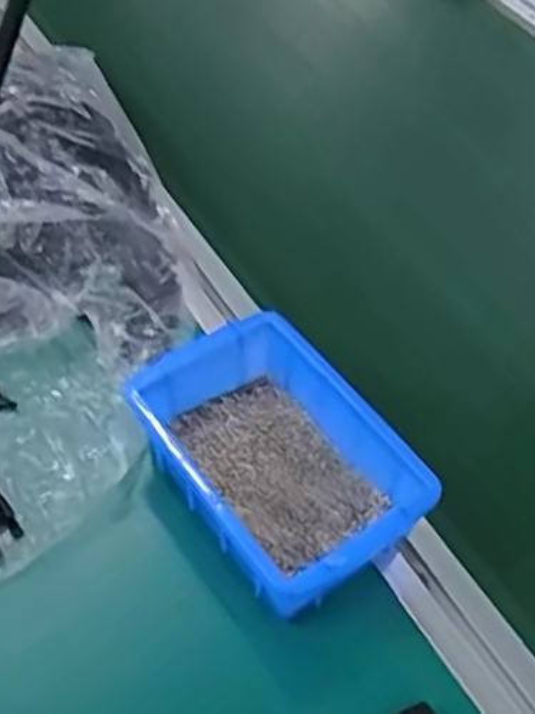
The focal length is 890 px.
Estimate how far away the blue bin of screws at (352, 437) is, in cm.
46.3
